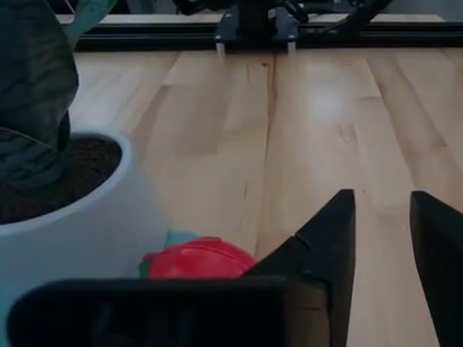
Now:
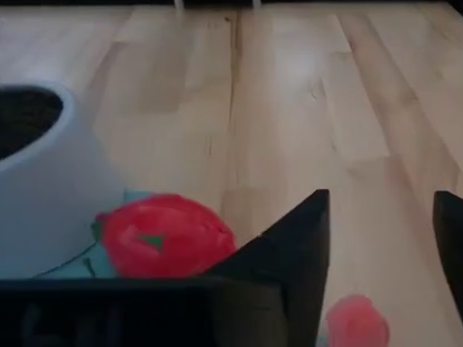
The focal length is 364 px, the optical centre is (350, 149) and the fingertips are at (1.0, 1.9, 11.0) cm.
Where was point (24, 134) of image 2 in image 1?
[89, 178]
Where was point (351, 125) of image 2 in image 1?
[380, 170]
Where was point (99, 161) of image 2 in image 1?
[148, 203]
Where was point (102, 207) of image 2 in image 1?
[149, 247]
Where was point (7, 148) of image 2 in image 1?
[74, 191]
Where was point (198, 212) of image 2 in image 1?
[235, 254]
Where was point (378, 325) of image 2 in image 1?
out of view
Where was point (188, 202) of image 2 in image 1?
[226, 245]
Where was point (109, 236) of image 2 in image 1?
[155, 275]
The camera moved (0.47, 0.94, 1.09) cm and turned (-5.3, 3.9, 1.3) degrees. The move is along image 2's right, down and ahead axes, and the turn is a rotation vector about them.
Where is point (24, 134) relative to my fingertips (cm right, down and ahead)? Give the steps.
In image 1: (89, 178)
Lens distortion: small
With the camera's turn undone = (89, 178) rotated by (5.3, -3.9, -1.3) degrees = (51, 151)
Disparity in x = 51 - 24 = 27 px
Pixels from centre = 51 - 350 = -299 px
Depth = (focal length * move right - pixels from centre * move ahead) / disparity = (364 * 0.47 - (-299) * 1.09) / 27 = (171.08 - (-325.91)) / 27 = 496.99 / 27 = 18.4 cm
Right of the camera: about -16.7 cm
Down from the camera: about -0.8 cm
Offset = (right, down, depth) - fingertips = (-16.7, -0.8, 18.4) - (1.0, 1.9, 11.0) = (-17.7, -2.7, 7.4) cm
Between the fingers? no
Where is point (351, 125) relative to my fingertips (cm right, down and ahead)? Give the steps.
In image 1: (380, 170)
Lens distortion: small
With the camera's turn undone = (380, 170) rotated by (5.3, -3.9, -1.3) degrees = (355, 136)
Disparity in y = 136 - 125 = 11 px
Pixels from centre = 136 - 149 = -13 px
Depth = (focal length * move down - pixels from centre * move ahead) / disparity = (364 * 0.94 - (-13) * 1.09) / 11 = (342.16 - (-14.17)) / 11 = 356.33 / 11 = 32.4 cm
Right of the camera = (x - centre x) * depth / focal length = (351 - 350) * 32.4 / 364 = 0.1 cm
Down from the camera = (y - centre y) * depth / focal length = (125 - 149) * 32.4 / 364 = -2.1 cm
Offset = (right, down, depth) - fingertips = (0.1, -2.1, 32.4) - (1.0, 1.9, 11.0) = (-0.9, -4.0, 21.4) cm
Between the fingers? no
